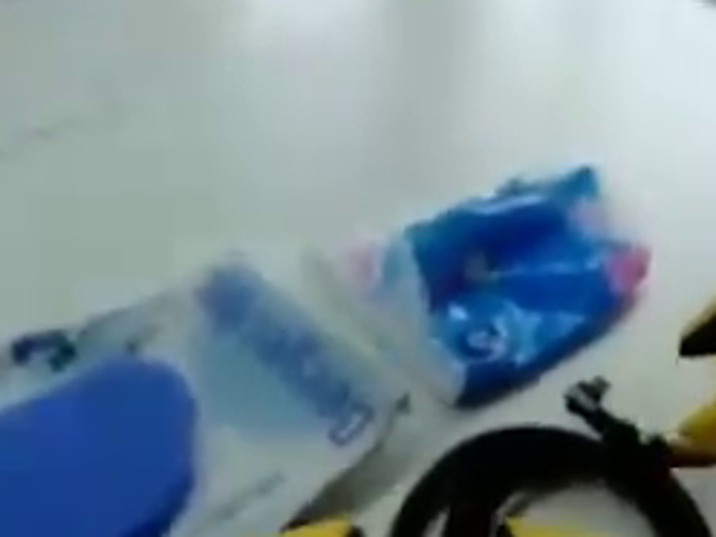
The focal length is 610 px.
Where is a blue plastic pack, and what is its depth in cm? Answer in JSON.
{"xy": [489, 290], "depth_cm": 26.1}
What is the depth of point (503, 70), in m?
0.572
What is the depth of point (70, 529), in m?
0.143
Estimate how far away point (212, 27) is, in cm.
59.0
